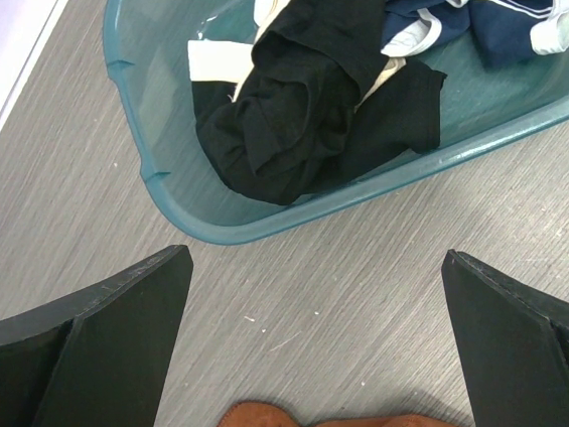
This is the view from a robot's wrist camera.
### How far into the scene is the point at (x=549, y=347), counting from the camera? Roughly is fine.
The depth is 8 cm.

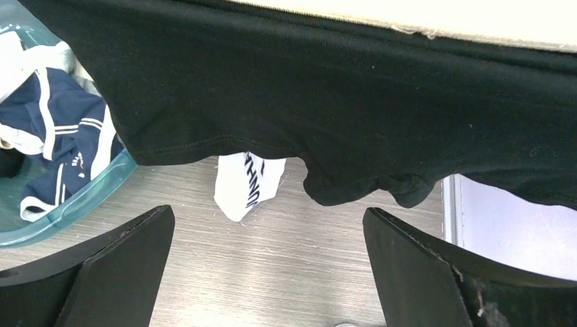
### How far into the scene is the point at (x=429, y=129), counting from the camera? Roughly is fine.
The depth is 15 cm.

